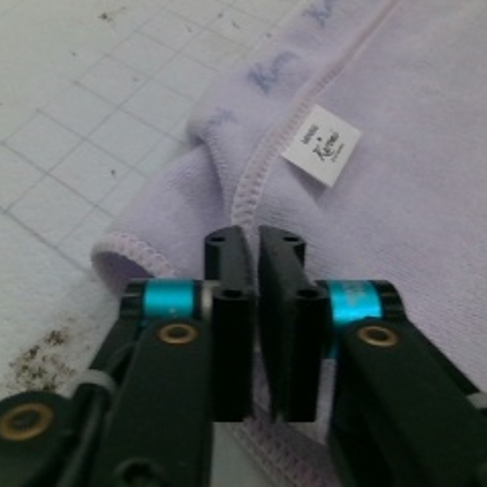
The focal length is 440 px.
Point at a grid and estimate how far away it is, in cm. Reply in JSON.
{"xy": [61, 175], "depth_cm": 15.7}
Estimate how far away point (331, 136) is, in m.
0.160
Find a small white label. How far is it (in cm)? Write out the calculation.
Position in the image: (325, 141)
Edges: (300, 130), (346, 160)
Size in the image = sqrt((346 - 300)^2 + (160 - 130)^2) = 55 px
Physical size ≈ 2.0 cm
Distance from the camera = focal length * physical size / size in the image = 440 * 2.0 / 55 = 16.0 cm
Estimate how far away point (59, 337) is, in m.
0.128
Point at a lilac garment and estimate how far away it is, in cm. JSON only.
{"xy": [477, 207], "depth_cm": 14.5}
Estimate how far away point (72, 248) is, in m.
0.143
